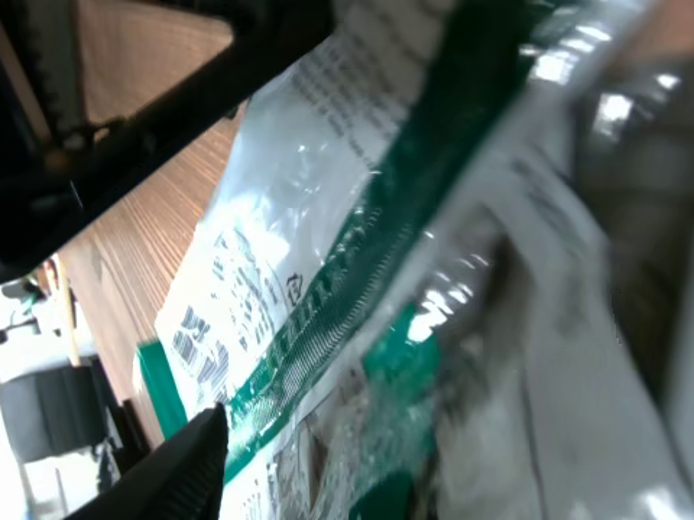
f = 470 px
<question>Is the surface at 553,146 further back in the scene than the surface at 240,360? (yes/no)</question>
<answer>no</answer>
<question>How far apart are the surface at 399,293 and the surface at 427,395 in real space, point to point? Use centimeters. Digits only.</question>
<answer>2.3</answer>
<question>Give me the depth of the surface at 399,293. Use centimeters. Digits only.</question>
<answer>10.4</answer>
